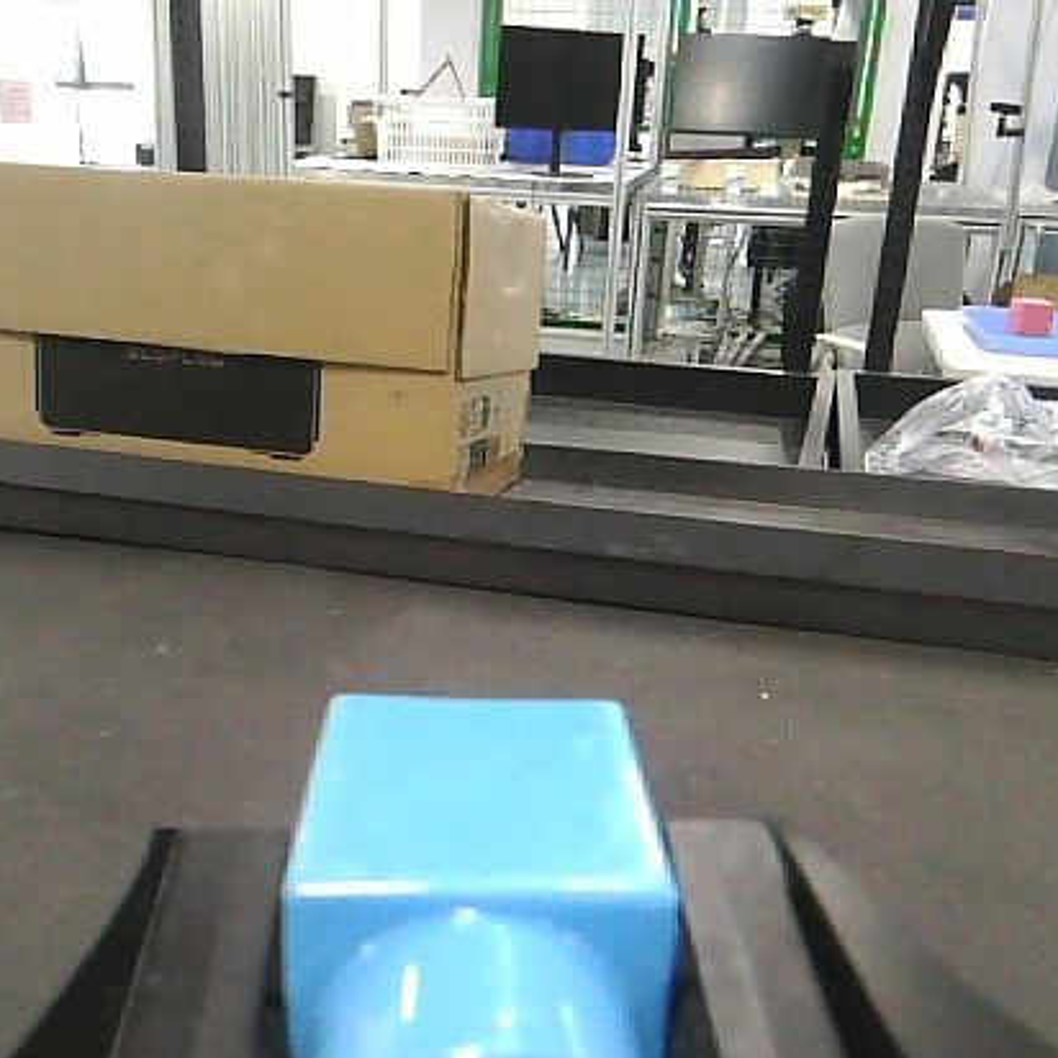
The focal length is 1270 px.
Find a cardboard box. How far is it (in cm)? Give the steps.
Position in the image: (312, 327)
Edge pixels: (206, 460), (231, 179)
Span in pixels = sqrt((231 - 206)^2 + (460 - 179)^2) = 282 px
Real span: about 21.3 cm
Distance from the camera = focal length * real span / span in pixels = 1270 * 21.3 / 282 = 95.9 cm
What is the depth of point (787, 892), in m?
0.10
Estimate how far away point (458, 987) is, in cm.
8.6
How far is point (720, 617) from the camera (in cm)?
91.8
